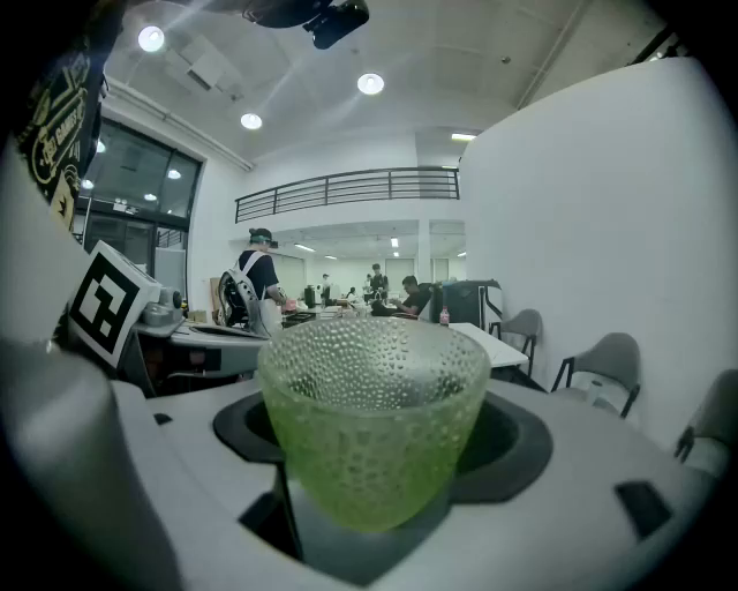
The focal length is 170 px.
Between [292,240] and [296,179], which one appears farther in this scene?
[292,240]

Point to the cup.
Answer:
(369, 421)

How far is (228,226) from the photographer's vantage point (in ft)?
13.567

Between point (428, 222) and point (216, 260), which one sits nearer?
point (428, 222)

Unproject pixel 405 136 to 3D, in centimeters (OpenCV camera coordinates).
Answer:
(79.9, -387.5, 346.0)

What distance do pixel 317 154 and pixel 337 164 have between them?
0.752 m

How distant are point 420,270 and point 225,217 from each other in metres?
5.554

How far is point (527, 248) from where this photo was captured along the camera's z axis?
4.733ft

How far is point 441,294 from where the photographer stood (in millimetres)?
2537

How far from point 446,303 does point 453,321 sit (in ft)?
0.803

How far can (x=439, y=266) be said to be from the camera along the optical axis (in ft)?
23.456

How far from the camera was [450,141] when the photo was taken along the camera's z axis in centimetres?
384.6

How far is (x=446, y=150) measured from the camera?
3.881 meters

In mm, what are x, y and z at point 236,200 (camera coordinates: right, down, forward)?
(-4170, -2824, 4179)

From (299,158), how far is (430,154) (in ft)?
11.828

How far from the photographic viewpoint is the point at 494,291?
1.775 metres

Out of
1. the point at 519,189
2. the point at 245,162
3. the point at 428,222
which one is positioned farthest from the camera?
the point at 245,162

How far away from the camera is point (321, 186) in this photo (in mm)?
3784
